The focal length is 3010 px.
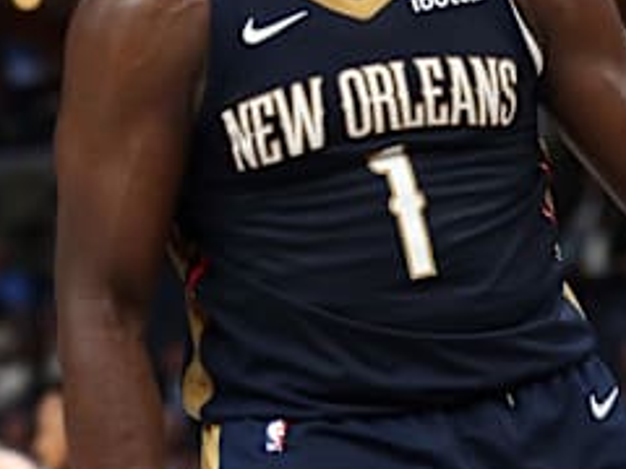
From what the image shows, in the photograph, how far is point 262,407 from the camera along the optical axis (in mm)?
4224

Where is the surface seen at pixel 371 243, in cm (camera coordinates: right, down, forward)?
(8, 1, 418)

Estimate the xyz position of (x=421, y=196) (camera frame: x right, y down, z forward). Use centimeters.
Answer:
(15, -5, 420)

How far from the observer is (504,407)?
13.7 feet

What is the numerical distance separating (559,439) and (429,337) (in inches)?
9.2

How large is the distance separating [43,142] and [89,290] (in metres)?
20.0

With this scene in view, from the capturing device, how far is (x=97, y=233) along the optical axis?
13.7 feet

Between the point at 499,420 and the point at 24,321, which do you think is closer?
the point at 499,420

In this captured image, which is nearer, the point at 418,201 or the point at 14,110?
the point at 418,201

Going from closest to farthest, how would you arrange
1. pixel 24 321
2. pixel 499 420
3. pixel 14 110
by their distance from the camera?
pixel 499 420
pixel 24 321
pixel 14 110

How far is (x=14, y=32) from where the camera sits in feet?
97.7

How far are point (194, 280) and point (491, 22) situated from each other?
569 millimetres

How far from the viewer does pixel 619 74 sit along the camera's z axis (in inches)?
172

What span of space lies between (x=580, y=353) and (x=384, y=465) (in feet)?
1.17

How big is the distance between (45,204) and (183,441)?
892 centimetres

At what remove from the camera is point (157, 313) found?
1881 centimetres

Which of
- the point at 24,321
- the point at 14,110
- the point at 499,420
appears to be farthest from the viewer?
the point at 14,110

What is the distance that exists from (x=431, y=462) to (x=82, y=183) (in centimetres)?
62

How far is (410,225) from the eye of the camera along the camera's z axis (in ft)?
13.7

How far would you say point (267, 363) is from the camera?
423 centimetres

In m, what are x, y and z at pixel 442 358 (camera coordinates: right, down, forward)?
(0.18, 0.17, 4.17)

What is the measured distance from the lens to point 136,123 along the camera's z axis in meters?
4.17
